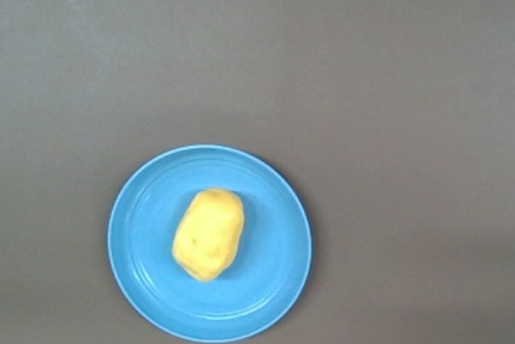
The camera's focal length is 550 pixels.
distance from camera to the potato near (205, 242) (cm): 50.5
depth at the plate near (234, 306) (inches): 22.1
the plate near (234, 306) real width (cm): 19.9
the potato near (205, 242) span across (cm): 5.7
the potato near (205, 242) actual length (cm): 8.5
